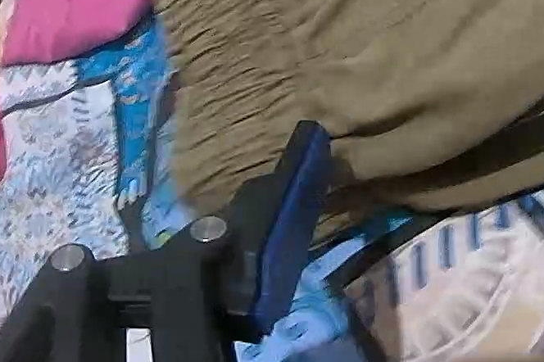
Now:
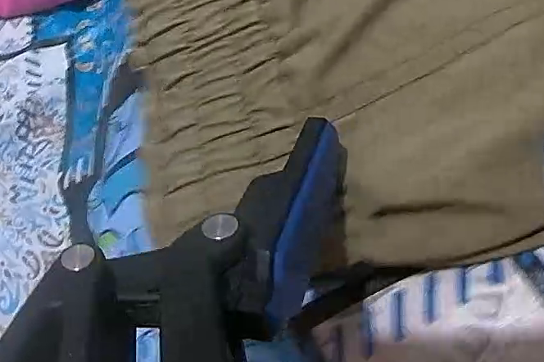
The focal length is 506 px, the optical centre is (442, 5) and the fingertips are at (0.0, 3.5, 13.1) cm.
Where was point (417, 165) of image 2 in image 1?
[423, 128]
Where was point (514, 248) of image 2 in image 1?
[518, 193]
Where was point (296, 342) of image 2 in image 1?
[333, 301]
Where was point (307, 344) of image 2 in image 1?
[343, 301]
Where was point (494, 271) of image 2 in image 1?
[501, 217]
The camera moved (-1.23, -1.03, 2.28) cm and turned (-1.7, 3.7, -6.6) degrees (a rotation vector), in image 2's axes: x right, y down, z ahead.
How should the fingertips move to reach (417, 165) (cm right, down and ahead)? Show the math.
Match in image 1: (423, 128)
Lens distortion: small
With the camera's turn undone = (423, 128) rotated by (1.7, -3.7, 6.6) degrees = (377, 108)
Disparity in y = 108 − 165 = -57 px
Pixels from centre = 108 − 5 = 103 px
Depth = (focal length × move down − pixels from centre × move ahead) ÷ disparity = (506 × (-1.03) − 103 × 2.28) ÷ (-57) = (-521.18 − 234.84) ÷ (-57) = -756.02 ÷ (-57) = 13.3 cm
Right of the camera ≈ -0.7 cm
Down from the camera ≈ 4.4 cm
Offset = (right, down, depth) − fingertips = (-0.7, 4.4, 13.3) − (0.0, 3.5, 13.1) = (-0.7, 0.9, 0.2) cm
Between the fingers? yes
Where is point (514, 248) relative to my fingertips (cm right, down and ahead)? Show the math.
Match in image 1: (518, 193)
Lens distortion: too large to triangulate
Depth by eye ≈ 12.2 cm
Right of the camera ≈ 1.9 cm
Down from the camera ≈ 6.5 cm
Offset = (right, down, depth) − fingertips = (1.9, 6.5, 12.2) − (0.0, 3.5, 13.1) = (1.9, 3.0, -0.9) cm
Between the fingers? no
